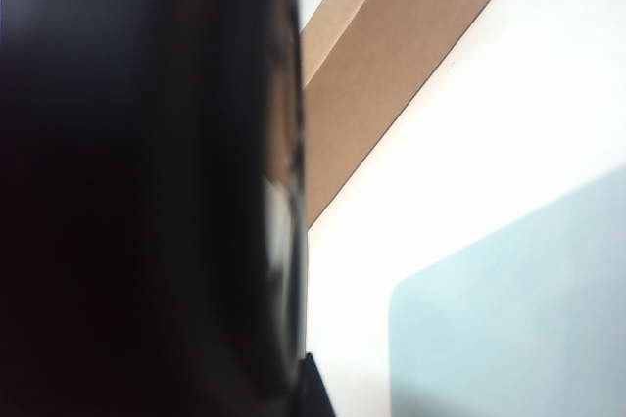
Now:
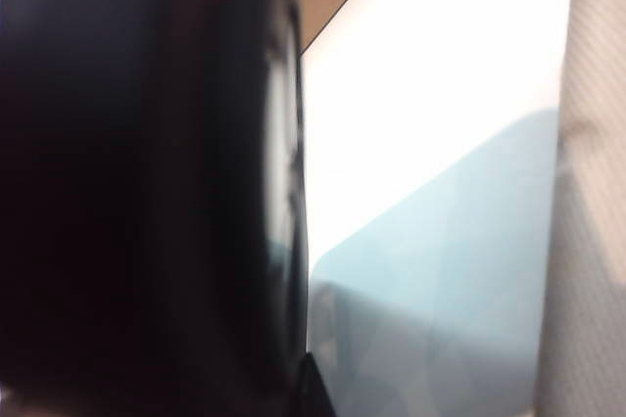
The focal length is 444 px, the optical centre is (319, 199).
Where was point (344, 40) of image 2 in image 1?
[426, 117]
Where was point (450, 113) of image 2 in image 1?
[552, 188]
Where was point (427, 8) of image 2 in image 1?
[512, 85]
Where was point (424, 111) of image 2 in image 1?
[523, 186]
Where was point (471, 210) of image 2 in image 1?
[592, 290]
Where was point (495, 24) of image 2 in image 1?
[589, 100]
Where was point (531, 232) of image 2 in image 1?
out of view
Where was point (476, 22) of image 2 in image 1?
[568, 98]
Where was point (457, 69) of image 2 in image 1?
[553, 144]
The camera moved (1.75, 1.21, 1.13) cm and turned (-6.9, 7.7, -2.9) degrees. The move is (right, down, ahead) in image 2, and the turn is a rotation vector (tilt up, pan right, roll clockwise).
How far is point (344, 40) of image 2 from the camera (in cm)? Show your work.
Match in image 1: (426, 117)
Lens distortion: small
Without the rotation = (426, 117) rotated by (6.9, -7.7, 2.9) degrees = (372, 67)
Disparity in x = 372 - 344 = 28 px
Pixels from centre = 372 - 319 = 53 px
Depth = (focal length × move right - pixels from centre × move ahead) / disparity = (444 × 1.75 - 53 × 1.13) / 28 = (777 - 59.89) / 28 = 717.11 / 28 = 25.6 cm
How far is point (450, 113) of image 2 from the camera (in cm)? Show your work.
Match in image 1: (552, 188)
Lens distortion: small
Without the rotation = (552, 188) rotated by (6.9, -7.7, 2.9) degrees = (484, 146)
Disparity in x = 484 - 450 = 34 px
Pixels from centre = 484 - 319 = 165 px
Depth = (focal length × move right - pixels from centre × move ahead) / disparity = (444 × 1.75 - 165 × 1.13) / 34 = (777 - 186.45) / 34 = 590.55 / 34 = 17.4 cm
